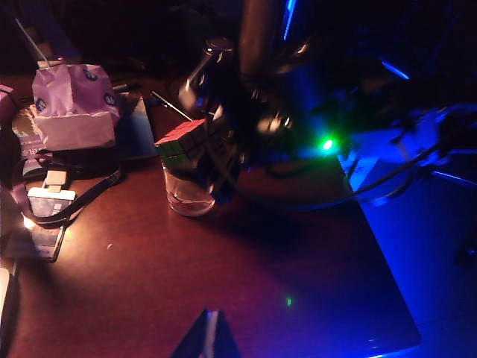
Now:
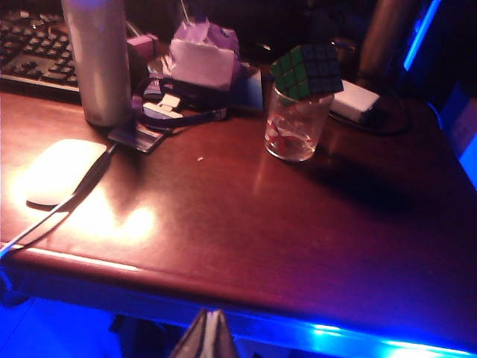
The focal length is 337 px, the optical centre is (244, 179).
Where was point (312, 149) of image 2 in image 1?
[213, 202]
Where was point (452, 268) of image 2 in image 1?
[339, 289]
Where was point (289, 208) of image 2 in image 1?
[206, 276]
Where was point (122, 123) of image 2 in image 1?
[13, 232]
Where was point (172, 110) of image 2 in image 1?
[61, 188]
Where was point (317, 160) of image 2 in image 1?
[220, 206]
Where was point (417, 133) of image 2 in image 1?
hidden
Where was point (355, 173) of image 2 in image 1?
[256, 209]
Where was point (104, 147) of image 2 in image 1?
[6, 271]
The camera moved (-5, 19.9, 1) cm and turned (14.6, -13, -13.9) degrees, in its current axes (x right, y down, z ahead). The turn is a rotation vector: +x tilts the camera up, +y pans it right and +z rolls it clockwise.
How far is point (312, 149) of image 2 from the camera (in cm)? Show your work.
In image 1: (213, 202)
Lens distortion: small
With the camera's turn undone = (213, 202) rotated by (-14.6, 13, 13.9) degrees = (274, 292)
Parallax in y = 292 - 149 = 143 px
Pixels from centre = 292 - 179 = 113 px
Depth = (focal length × move down - pixels from centre × move ahead) / parallax = (337 × 19.9 - 113 × 1) / 143 = (6706.3 - 113) / 143 = 6593.3 / 143 = 46.1 cm
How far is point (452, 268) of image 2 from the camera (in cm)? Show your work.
In image 1: (339, 289)
Lens distortion: small
With the camera's turn undone = (339, 289) rotated by (-14.6, 13, 13.9) degrees = (400, 448)
Parallax in y = 448 - 268 = 180 px
Pixels from centre = 448 - 179 = 269 px
Depth = (focal length × move down - pixels from centre × move ahead) / parallax = (337 × 19.9 - 269 × 1) / 180 = (6706.3 - 269) / 180 = 6437.3 / 180 = 35.8 cm
